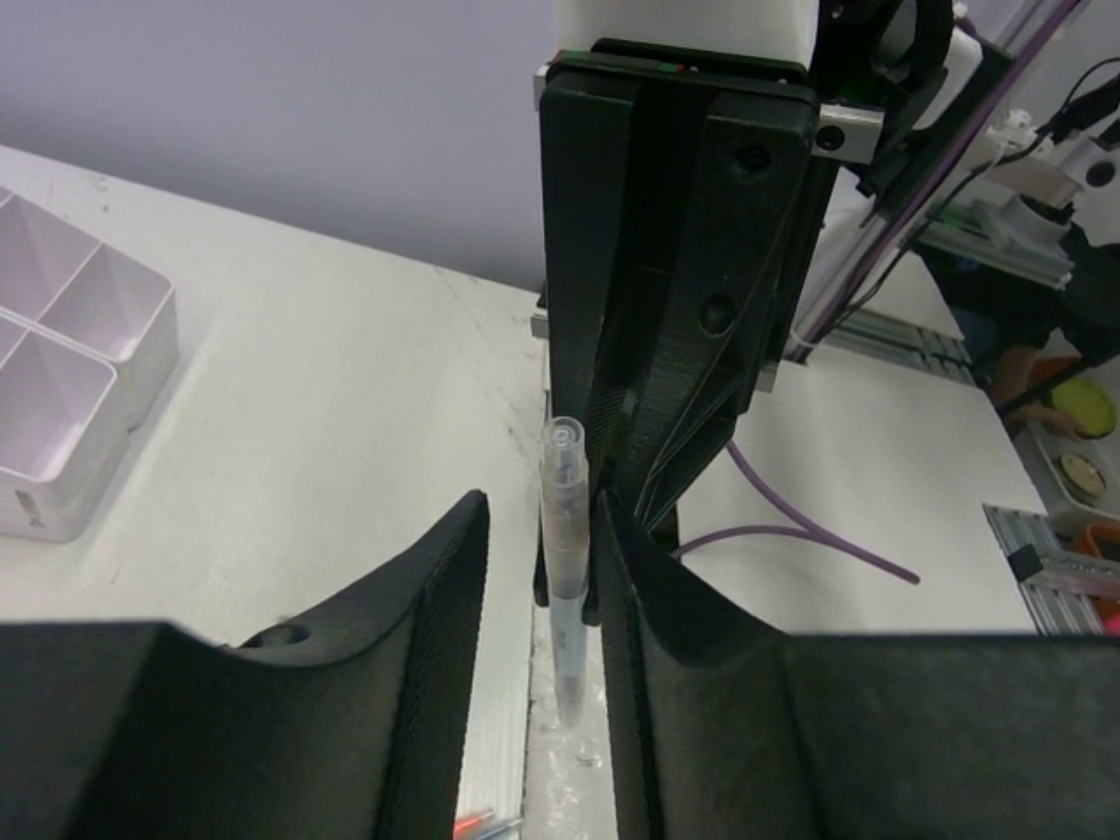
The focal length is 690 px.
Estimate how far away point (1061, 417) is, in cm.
237.9
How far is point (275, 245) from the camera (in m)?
0.665
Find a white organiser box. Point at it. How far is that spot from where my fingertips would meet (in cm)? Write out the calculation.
Where the fingertips would meet: pixel (532, 538), depth: about 14.8 cm
White organiser box: pixel (88, 315), depth: about 46.3 cm
Ahead = object depth - fingertip depth = 46.3 - 14.8 = 31.5 cm
Right of the fingertips: about -32.3 cm
Down from the fingertips: about -9.9 cm
Straight-line distance = sqrt(ahead^2 + right^2 + down^2) = sqrt(31.5^2 + (-32.3)^2 + (-9.9)^2) = 46.2 cm
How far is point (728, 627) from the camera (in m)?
0.078
